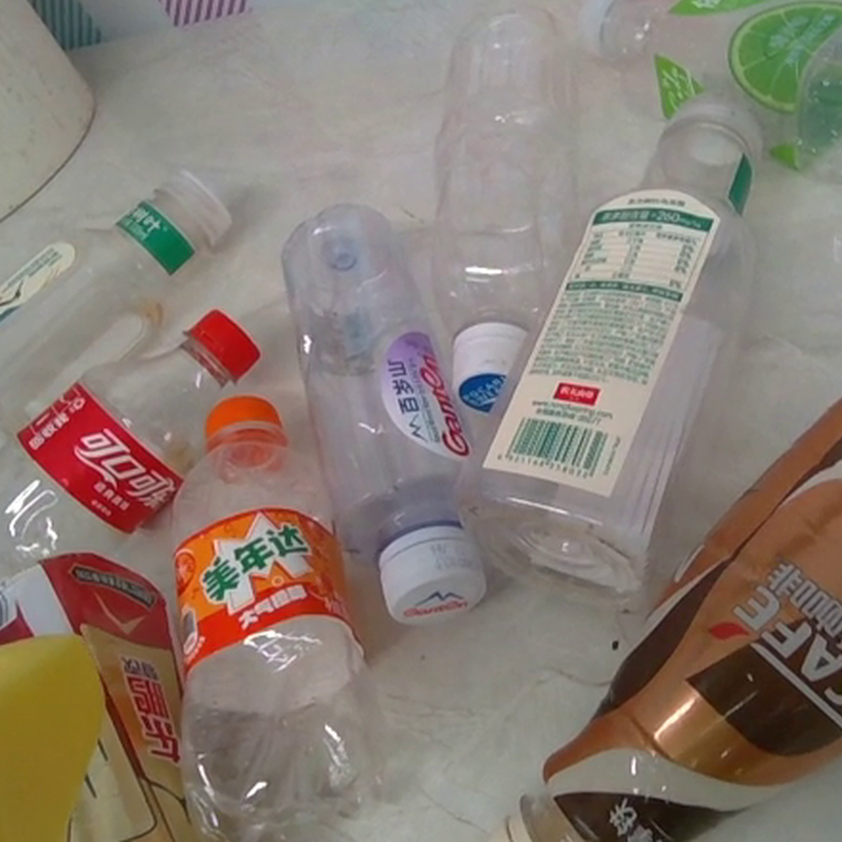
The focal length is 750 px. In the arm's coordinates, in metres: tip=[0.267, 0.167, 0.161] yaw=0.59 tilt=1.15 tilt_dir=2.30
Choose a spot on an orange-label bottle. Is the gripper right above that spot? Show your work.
Orange-label bottle: pixel (245, 584)
Where the gripper would land: (615, 815)
Error right in the image ≈ -0.099 m
Error up in the image ≈ 0.063 m
Image right, in the arm's axes = (cos(yaw), sin(yaw)) = (cos(0.59), sin(0.59)) = (0.831, 0.556)
Image up, in the arm's axes = (-sin(yaw), cos(yaw)) = (-0.556, 0.831)
Move = error right × image right + error up × image up = -0.099 × (0.831, 0.556) + 0.063 × (-0.556, 0.831) = (-0.117, -0.003) m
Goal = tip + move = (0.267, 0.167) + (-0.117, -0.003) = (0.150, 0.164) m
Distance to move = √((-0.117)² + (-0.003)²) = 0.117 m
Lined up (within 0.02 m)? 0.117 ≥ 0.02, so no
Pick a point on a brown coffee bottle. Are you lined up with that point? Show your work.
Brown coffee bottle: pixel (812, 634)
Where the gripper would land: (615, 815)
Error right in the image ≈ 0.052 m
Error up in the image ≈ 0.031 m
Image right, in the arm's axes = (cos(yaw), sin(yaw)) = (cos(0.59), sin(0.59)) = (0.831, 0.556)
Image up, in the arm's axes = (-sin(yaw), cos(yaw)) = (-0.556, 0.831)
Move = error right × image right + error up × image up = 0.052 × (0.831, 0.556) + 0.031 × (-0.556, 0.831) = (0.026, 0.055) m
Goal = tip + move = (0.267, 0.167) + (0.026, 0.055) = (0.293, 0.222) m
Distance to move = √(0.026² + 0.055²) = 0.061 m
Lined up (within 0.02 m)? 0.061 ≥ 0.02, so no
